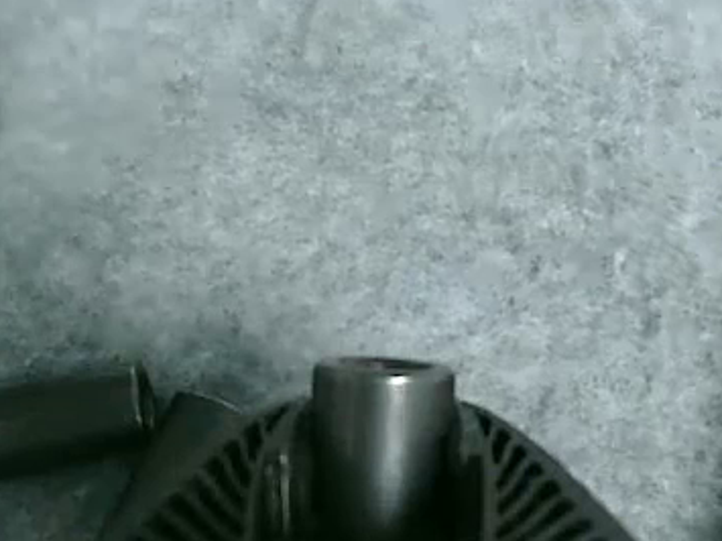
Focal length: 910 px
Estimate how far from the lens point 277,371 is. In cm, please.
19 centimetres
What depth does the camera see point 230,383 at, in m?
0.19 metres
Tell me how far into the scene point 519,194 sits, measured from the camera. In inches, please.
9 inches
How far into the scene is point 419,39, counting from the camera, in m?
0.24 metres
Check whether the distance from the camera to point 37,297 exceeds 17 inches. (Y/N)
N
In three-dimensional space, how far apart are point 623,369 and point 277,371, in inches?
3 inches
